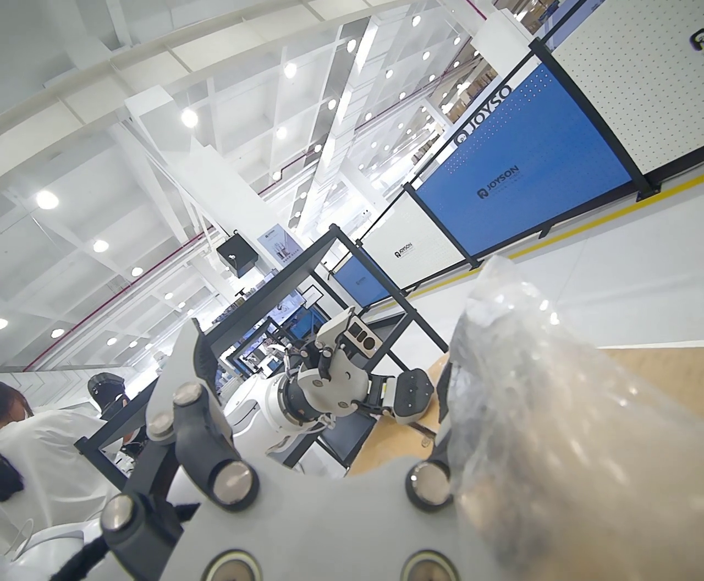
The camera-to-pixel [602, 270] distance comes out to 135.9 cm.
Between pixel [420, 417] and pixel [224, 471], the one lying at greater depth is pixel [420, 417].
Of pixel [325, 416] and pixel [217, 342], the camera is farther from pixel [217, 342].
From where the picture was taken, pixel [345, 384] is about 28.4 cm away.
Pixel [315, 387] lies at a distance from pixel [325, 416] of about 5.9 cm.
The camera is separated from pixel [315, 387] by 28.4 cm.
